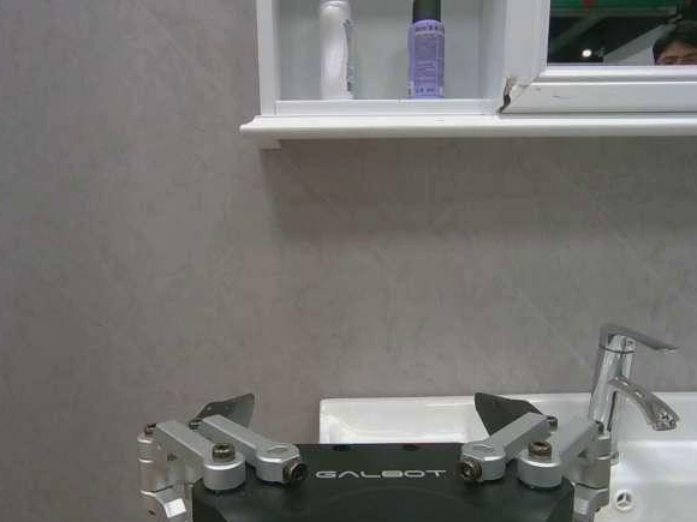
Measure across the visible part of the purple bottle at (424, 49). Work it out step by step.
True size: about 4.1 cm
Opposite edges: (409, 49), (444, 49)
Apparent size = 444 - 409 = 35 px
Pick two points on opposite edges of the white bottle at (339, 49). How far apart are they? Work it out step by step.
True size: about 3.9 cm
Opposite edges: (321, 49), (353, 49)
Apparent size = 353 - 321 = 32 px
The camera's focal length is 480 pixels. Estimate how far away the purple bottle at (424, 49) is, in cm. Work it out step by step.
Distance = focal length * true size / apparent size = 480 * 4.1 / 35 = 56.2 cm
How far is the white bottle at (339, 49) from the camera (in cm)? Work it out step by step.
Distance = focal length * true size / apparent size = 480 * 3.9 / 32 = 58.5 cm
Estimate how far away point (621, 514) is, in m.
0.61
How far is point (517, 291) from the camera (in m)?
0.69
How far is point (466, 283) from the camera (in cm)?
68.9
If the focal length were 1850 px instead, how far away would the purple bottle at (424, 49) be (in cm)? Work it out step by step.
Distance = focal length * true size / apparent size = 1850 * 4.1 / 35 = 216.7 cm
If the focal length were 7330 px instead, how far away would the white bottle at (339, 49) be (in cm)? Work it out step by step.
Distance = focal length * true size / apparent size = 7330 * 3.9 / 32 = 893.3 cm
